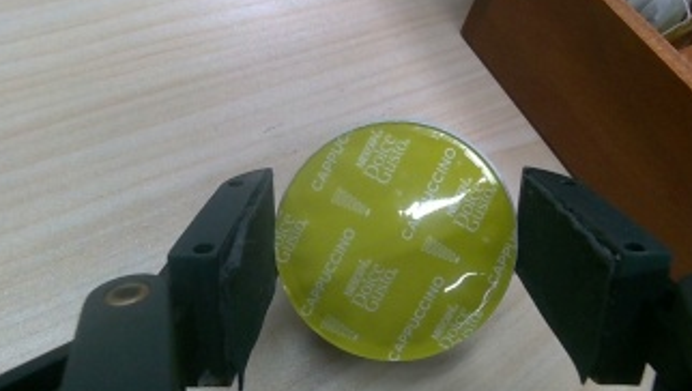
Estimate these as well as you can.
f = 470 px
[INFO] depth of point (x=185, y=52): 16 cm
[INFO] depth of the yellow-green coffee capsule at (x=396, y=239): 9 cm
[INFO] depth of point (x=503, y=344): 13 cm
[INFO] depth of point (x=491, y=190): 9 cm
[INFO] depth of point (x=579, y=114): 14 cm
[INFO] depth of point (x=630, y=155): 13 cm
